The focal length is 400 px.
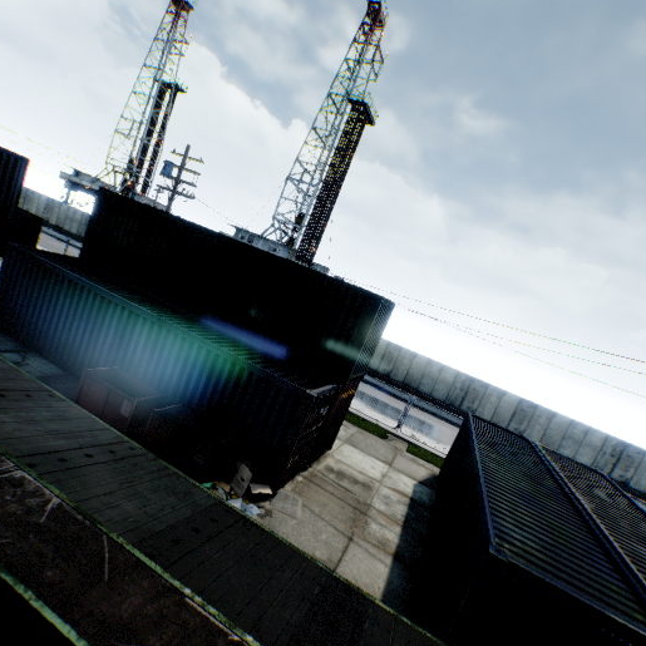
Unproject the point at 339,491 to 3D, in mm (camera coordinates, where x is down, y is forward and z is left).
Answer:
(5207, 12131, -504)

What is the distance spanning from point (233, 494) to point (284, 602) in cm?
792

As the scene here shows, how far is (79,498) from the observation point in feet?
8.46

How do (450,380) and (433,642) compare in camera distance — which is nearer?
(433,642)

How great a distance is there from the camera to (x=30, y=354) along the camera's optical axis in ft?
42.2

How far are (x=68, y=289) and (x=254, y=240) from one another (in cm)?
3115

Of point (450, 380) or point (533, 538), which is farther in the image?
point (450, 380)

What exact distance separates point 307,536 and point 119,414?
5719mm

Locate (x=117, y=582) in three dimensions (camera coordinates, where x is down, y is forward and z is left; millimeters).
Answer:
(1287, 1878, 1019)

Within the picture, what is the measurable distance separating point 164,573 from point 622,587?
7857 millimetres

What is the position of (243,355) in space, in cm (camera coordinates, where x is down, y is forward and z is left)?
(97, 1164, 232)

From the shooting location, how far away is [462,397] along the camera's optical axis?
32522 mm

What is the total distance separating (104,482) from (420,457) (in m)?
17.6

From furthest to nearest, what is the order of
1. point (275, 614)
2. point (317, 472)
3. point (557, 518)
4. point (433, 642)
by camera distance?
point (317, 472) > point (557, 518) > point (433, 642) > point (275, 614)

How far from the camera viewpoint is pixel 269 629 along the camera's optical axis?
2.20m

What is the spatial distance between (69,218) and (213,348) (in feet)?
152

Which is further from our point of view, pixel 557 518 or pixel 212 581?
pixel 557 518

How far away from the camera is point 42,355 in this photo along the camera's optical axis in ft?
42.9

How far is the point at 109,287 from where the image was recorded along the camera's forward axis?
44.2ft

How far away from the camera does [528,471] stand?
11.7 m

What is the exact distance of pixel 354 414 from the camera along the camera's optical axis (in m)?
20.9

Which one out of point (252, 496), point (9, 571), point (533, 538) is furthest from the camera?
point (252, 496)

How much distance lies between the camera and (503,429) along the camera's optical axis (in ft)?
54.6
